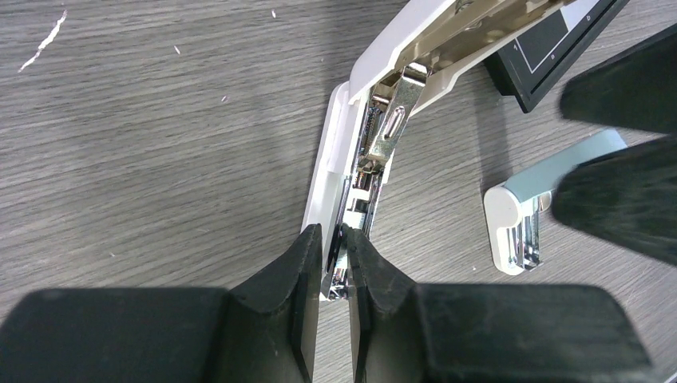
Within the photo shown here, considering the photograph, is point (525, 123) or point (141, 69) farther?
point (525, 123)

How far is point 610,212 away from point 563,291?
0.156 feet

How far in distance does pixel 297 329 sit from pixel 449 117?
6.18 inches

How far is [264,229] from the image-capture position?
160 mm

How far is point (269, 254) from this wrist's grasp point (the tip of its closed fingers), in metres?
0.034

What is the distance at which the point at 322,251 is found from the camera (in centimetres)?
15.0

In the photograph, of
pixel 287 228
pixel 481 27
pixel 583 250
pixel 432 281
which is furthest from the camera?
pixel 583 250

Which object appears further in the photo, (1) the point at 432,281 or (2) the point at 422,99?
(1) the point at 432,281

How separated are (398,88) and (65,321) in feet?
0.378

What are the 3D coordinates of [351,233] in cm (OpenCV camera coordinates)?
(0.5, 1.5, 13.2)

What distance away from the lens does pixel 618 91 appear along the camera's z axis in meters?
0.108

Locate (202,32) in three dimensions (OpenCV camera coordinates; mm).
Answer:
(-55, -65, 137)

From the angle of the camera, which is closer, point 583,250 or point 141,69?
point 141,69

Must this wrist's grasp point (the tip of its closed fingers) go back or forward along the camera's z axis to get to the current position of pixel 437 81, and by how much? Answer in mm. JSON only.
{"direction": "back", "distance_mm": 25}

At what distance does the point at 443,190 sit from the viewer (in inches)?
7.79

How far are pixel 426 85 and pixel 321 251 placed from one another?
0.077 metres

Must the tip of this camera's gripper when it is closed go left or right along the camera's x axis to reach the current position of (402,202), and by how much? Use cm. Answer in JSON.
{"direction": "right", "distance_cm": 3.7}

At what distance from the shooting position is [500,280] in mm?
229

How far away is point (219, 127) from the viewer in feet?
0.477

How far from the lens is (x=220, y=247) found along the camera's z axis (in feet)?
0.502

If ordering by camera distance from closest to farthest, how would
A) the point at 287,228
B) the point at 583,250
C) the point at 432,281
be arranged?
the point at 287,228 < the point at 432,281 < the point at 583,250

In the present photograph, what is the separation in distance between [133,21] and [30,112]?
48 mm

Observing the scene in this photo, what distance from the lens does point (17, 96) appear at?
11.8cm

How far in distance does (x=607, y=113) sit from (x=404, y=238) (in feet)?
0.354

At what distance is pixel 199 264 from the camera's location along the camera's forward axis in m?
0.151

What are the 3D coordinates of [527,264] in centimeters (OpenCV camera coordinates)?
(11.7, 4.4, 21.1)

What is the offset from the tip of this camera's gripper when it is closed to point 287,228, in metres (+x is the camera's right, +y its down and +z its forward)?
(-0.022, -0.001, 0.015)
